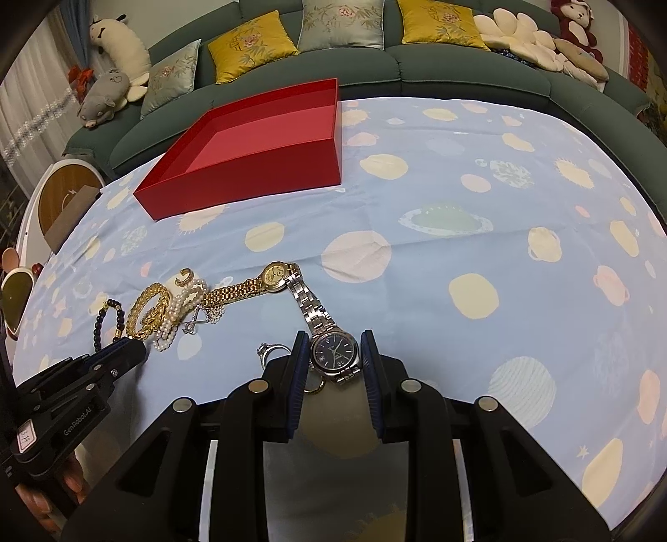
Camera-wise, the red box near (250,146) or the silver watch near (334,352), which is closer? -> the silver watch
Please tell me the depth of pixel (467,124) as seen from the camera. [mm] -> approx. 272 mm
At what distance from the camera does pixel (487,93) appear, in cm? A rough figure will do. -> approx. 65 cm
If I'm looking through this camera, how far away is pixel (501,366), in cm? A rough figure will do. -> approx. 12 cm
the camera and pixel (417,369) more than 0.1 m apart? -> yes
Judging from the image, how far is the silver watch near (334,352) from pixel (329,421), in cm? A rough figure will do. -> approx. 4 cm
